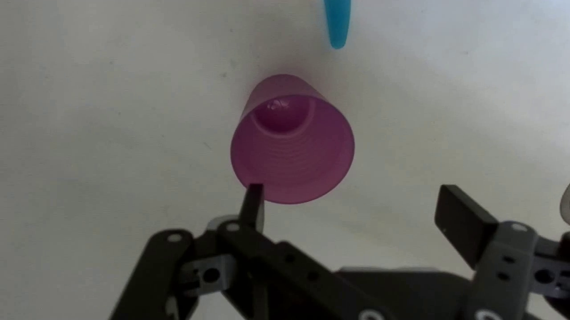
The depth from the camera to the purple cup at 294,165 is 0.245 metres.
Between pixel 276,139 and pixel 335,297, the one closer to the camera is pixel 335,297.
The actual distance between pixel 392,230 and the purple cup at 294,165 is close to 0.169 metres.
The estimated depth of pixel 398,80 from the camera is 0.269 metres.
